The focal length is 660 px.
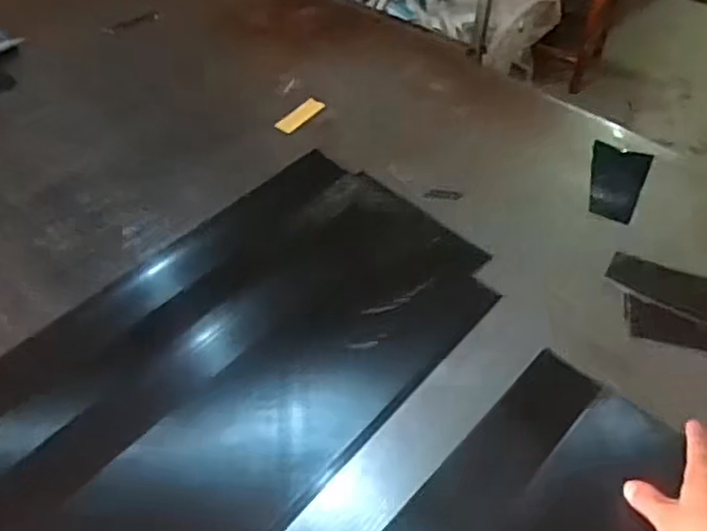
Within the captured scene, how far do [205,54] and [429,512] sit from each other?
2.605 feet

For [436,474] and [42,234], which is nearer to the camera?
[436,474]

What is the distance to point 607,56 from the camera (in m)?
2.08

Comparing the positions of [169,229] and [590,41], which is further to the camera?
[590,41]

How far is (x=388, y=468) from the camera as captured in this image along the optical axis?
0.56 meters

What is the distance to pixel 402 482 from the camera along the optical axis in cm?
54.6

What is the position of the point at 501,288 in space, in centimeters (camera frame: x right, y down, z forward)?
(15.7, 2.4, 69.5)

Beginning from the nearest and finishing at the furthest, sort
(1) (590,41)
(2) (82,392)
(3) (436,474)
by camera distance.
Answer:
1. (3) (436,474)
2. (2) (82,392)
3. (1) (590,41)

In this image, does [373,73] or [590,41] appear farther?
[590,41]

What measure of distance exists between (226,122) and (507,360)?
528 millimetres

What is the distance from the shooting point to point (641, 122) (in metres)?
2.14

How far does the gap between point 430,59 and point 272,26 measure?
0.28m

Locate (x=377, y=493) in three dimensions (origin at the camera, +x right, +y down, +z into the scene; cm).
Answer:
(2.0, 18.7, 54.0)

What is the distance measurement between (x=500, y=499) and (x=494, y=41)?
1.78 m

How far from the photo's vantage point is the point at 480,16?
2.04 meters

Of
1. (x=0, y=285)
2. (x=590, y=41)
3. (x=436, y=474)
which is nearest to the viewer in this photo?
(x=436, y=474)

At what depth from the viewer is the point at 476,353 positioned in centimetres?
63.8

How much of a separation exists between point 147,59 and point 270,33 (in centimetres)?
19.8

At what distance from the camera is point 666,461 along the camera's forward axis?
55.7 centimetres

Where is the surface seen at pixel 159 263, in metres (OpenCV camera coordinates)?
(-0.213, -0.002, 0.721)

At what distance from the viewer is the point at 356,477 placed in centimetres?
55.2

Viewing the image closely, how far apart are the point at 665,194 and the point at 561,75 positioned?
4.826 feet

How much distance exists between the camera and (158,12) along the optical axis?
43.78 inches
